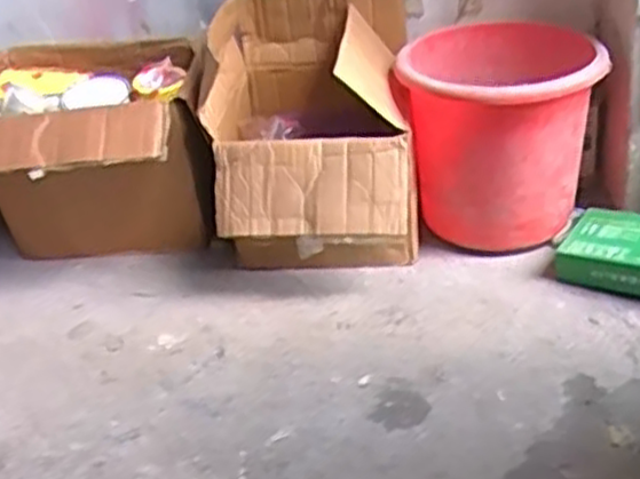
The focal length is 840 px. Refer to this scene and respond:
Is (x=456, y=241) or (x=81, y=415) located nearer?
(x=81, y=415)

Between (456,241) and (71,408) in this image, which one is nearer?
(71,408)

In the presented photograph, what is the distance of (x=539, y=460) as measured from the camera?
1129mm

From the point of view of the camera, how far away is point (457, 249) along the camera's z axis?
1.67 metres

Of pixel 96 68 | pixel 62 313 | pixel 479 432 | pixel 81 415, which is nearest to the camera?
pixel 479 432

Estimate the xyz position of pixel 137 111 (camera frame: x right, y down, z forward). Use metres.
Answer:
(-0.324, -0.228, 1.506)

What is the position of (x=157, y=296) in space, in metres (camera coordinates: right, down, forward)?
(-0.306, 0.108, 1.591)

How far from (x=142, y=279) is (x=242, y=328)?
11.28 inches

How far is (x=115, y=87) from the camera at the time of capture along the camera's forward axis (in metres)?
1.62

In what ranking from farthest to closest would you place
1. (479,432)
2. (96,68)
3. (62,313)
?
(96,68)
(62,313)
(479,432)

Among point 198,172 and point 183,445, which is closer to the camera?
point 183,445

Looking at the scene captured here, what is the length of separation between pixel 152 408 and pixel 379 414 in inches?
13.65

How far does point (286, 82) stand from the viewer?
1.87m

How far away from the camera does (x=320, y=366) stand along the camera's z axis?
4.474 ft

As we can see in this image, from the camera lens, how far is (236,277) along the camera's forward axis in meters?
1.64

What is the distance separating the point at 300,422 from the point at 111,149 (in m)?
0.58

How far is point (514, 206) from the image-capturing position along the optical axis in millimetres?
1565

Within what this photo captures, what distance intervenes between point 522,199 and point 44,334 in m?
0.90

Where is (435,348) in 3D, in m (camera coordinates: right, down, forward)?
(0.190, 0.179, 1.385)

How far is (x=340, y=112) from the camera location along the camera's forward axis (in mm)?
1614

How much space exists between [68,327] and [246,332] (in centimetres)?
34.3

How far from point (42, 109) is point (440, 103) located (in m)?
0.72

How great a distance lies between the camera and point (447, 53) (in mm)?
1694
